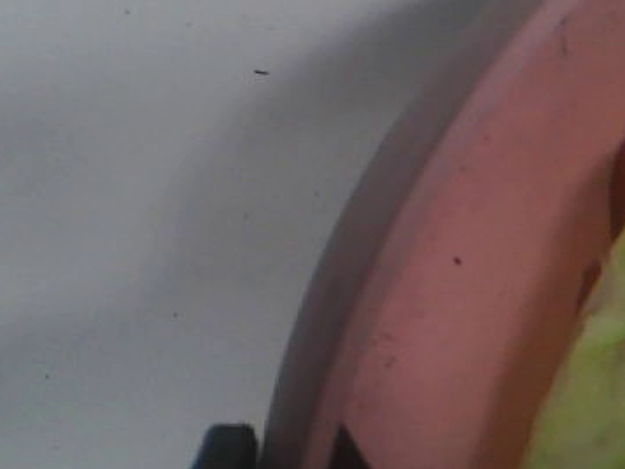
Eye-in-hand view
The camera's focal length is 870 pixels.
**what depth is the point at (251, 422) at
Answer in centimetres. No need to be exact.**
26 cm.

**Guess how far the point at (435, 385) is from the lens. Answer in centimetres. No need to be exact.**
Its depth is about 13 cm.

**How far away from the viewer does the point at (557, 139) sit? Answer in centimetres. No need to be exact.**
I'd estimate 12 cm.

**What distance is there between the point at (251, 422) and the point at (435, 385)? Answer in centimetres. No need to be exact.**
Around 14 cm, point to point.

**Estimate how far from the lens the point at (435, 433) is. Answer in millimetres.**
It's 127 mm away.

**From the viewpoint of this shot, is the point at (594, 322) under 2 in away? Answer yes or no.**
no

